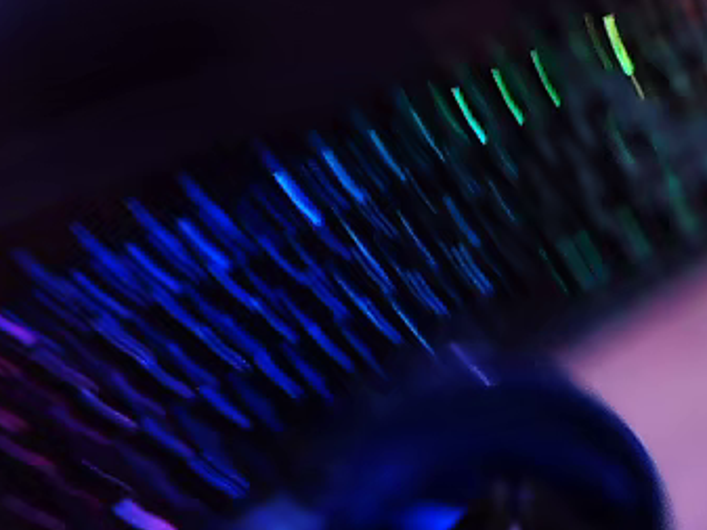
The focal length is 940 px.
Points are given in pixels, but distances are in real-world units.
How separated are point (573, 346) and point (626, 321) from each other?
1.43 inches

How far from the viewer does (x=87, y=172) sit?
0.247 metres

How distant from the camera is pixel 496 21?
27.9 centimetres

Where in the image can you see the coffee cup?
(502, 478)

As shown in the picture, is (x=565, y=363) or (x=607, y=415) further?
(x=565, y=363)

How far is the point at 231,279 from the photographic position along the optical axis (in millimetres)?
330

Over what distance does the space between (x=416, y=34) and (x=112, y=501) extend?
0.161m

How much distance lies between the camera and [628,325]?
1.167 feet

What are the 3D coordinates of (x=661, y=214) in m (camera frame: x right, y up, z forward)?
(0.114, 0.019, 0.343)

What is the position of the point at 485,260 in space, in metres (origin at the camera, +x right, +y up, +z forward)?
(0.047, 0.002, 0.333)

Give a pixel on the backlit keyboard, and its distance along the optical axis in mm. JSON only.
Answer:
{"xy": [363, 277], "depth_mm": 330}

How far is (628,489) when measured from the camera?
22.2 cm

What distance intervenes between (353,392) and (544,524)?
195mm

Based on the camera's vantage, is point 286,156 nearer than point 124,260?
No

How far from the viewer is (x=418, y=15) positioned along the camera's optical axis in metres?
0.264

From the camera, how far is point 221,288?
1.078 ft

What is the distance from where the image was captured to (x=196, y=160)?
261mm

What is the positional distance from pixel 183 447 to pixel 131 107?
0.108 meters
